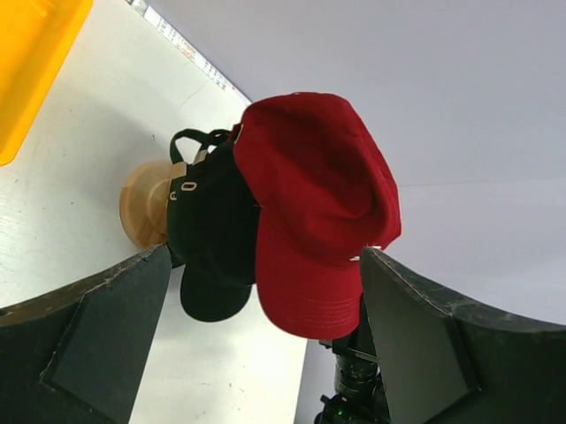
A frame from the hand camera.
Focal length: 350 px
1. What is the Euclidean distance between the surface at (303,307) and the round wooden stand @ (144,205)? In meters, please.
0.311 m
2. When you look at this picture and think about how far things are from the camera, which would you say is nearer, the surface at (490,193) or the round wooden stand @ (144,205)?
the round wooden stand @ (144,205)
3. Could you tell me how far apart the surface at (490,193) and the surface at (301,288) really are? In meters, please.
0.736 m
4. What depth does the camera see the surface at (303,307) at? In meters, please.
0.329 m
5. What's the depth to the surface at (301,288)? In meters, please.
0.325 m
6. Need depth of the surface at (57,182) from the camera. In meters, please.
0.441 m
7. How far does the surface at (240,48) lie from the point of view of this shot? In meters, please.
0.608 m
